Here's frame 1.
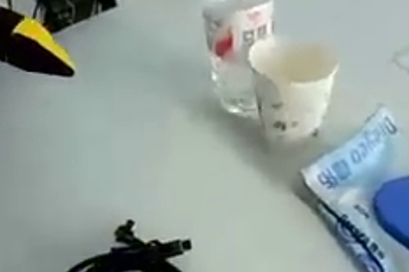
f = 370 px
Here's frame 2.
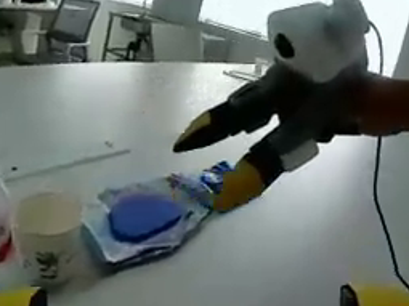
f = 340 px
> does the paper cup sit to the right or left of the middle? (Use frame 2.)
left
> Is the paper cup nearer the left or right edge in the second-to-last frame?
right
